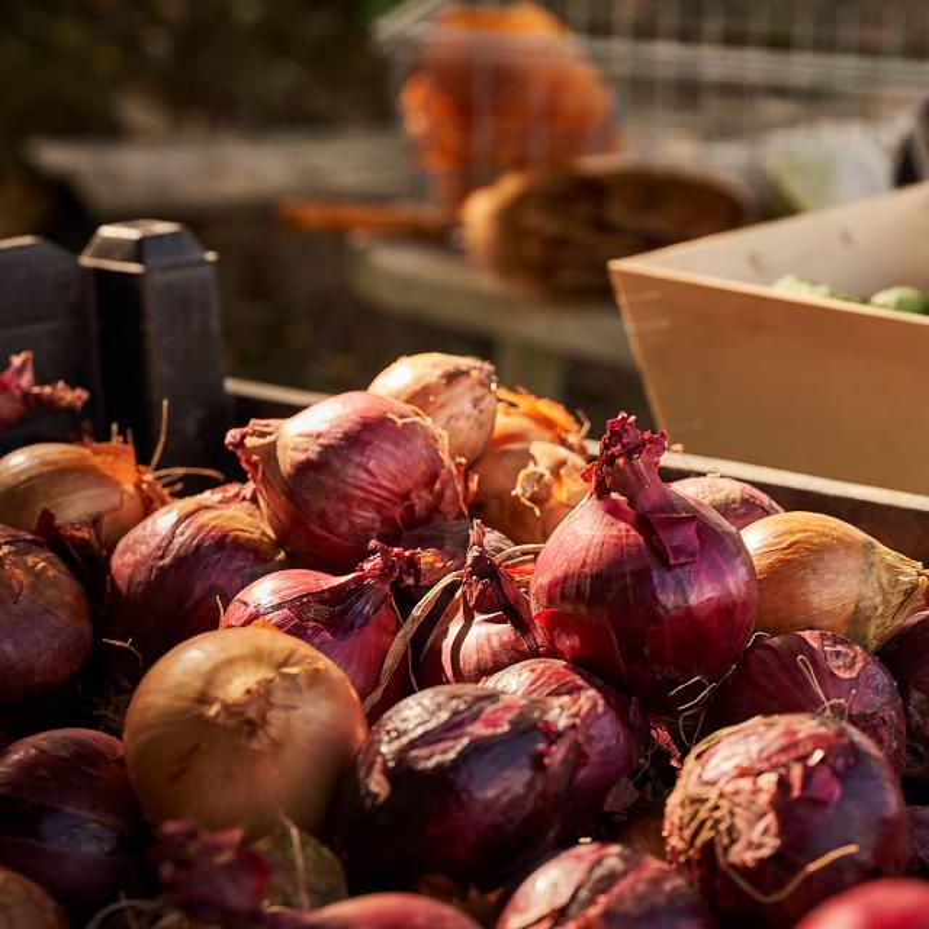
grip width for the small onion @ <784, 816>	0.066 m.
the red onion @ <643, 579> width, estimated	0.069 m.
the yellow onion @ <243, 733> measured width	0.068 m.
